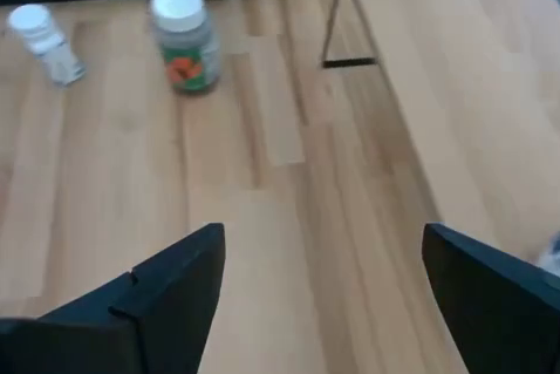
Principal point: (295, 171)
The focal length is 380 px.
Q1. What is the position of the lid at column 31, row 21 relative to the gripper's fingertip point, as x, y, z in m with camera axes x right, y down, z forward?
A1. -0.288, -0.178, 0.292

